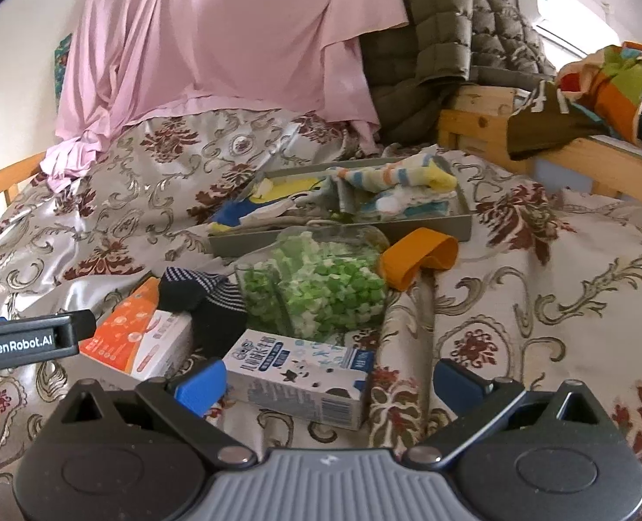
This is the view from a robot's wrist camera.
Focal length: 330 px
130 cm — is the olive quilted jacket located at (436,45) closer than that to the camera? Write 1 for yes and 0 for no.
1
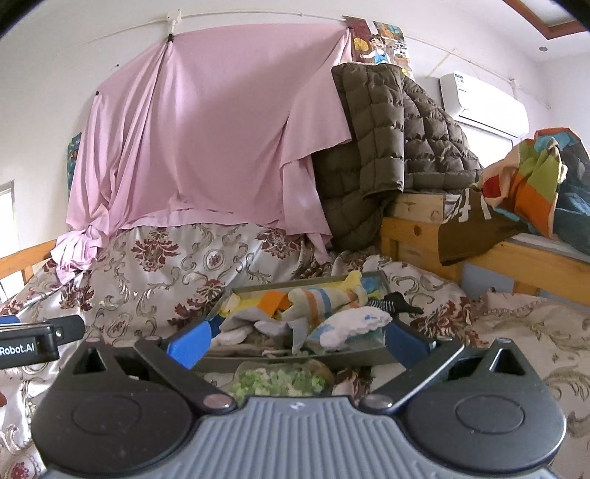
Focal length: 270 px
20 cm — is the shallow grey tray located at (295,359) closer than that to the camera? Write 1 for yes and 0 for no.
0
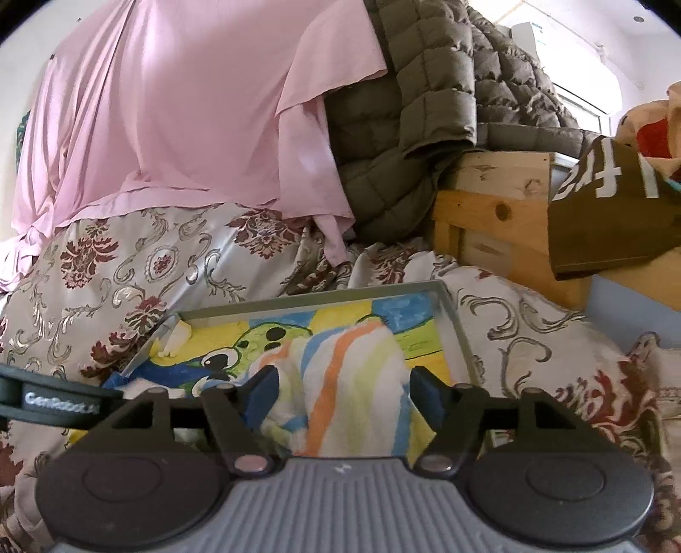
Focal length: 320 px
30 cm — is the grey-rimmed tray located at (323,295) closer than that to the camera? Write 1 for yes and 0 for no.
0
